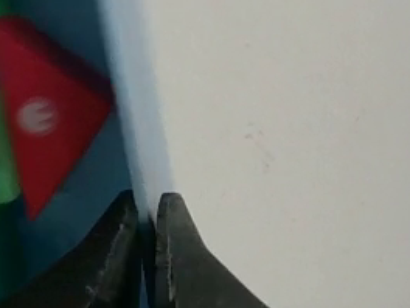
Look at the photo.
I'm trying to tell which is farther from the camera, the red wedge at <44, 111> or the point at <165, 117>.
the point at <165, 117>
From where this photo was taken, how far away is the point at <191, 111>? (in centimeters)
roughly 27.8 cm
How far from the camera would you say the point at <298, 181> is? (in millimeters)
roughly 340 mm
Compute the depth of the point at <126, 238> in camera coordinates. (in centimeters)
roughly 11.5 cm
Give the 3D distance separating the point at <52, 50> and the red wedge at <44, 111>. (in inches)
roughly 0.7 in
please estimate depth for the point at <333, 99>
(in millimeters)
roughly 363 mm
